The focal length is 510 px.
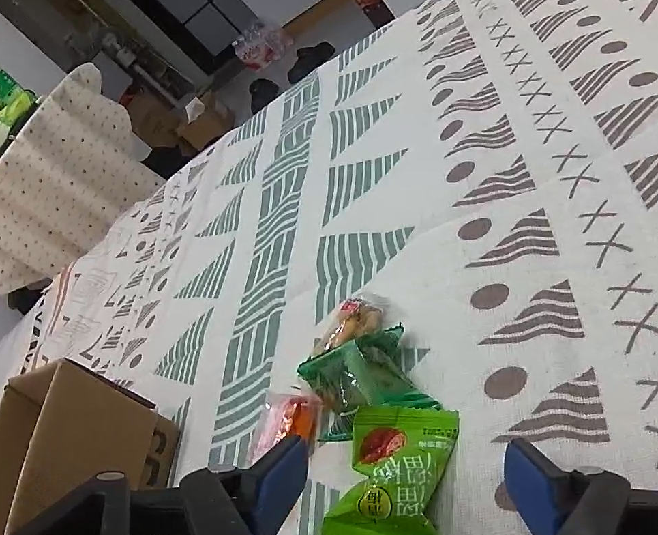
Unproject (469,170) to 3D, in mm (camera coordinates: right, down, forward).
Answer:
(80, -57, 284)

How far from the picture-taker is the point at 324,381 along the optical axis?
221 millimetres

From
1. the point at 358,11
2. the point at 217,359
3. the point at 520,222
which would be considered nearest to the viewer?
the point at 520,222

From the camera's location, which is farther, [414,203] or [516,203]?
[414,203]

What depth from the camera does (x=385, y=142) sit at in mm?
370

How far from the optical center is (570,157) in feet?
0.779

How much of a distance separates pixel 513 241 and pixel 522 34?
0.203 m

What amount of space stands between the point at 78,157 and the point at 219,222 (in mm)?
643

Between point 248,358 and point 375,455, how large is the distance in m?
0.159

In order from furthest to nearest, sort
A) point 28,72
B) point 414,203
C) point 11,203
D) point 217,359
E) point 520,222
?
point 28,72
point 11,203
point 217,359
point 414,203
point 520,222

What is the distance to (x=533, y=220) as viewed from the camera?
9.13 inches

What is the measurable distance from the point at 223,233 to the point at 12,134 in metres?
0.744

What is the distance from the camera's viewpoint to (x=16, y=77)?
60.62 inches

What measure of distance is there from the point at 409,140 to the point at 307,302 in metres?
0.136

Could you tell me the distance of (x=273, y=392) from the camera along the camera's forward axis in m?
0.281

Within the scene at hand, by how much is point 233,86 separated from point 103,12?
4.161ft

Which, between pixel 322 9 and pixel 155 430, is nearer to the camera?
pixel 155 430

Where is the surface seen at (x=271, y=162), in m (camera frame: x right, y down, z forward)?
(-0.060, -0.108, 0.511)

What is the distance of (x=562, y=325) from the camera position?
18.9 cm

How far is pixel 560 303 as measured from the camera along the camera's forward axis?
0.195 m

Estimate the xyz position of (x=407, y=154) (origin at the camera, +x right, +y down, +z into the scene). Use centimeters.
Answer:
(5.2, -7.8, 34.0)

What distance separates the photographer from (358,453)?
183 mm

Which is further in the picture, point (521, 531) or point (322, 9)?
point (322, 9)
